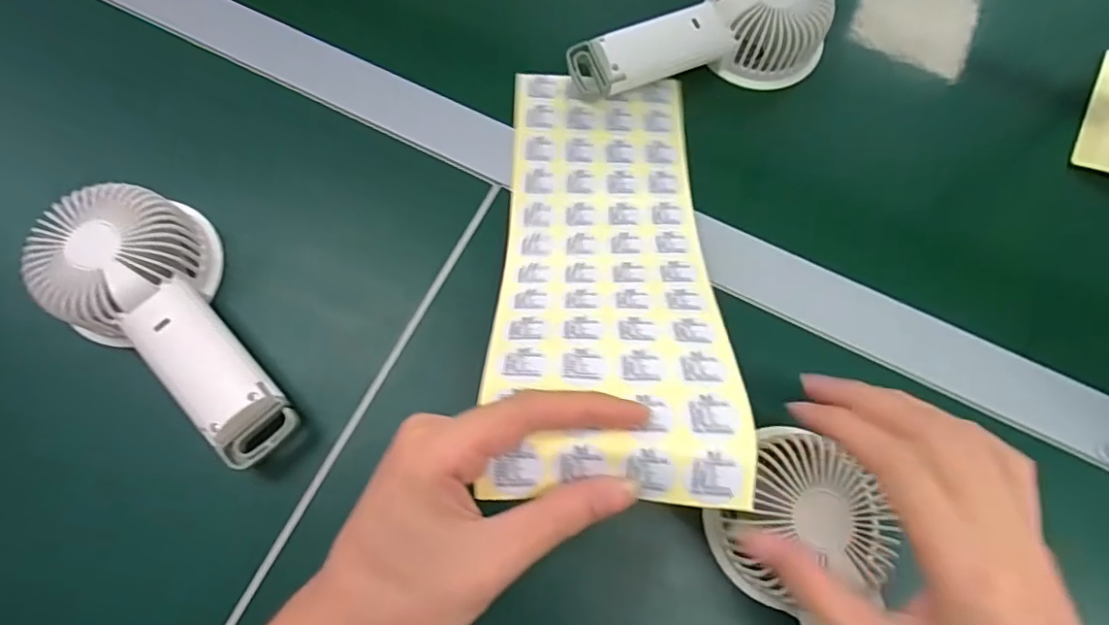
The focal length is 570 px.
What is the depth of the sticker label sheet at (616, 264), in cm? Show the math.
Opposite edges: (668, 78), (652, 501)
True size ≈ 23.2 cm
Size in the image = √((668 − 652)² + (501 − 78)²) = 423 px
Depth = focal length × true size ÷ size in the image = 570 × 23.2 ÷ 423 = 31.3 cm
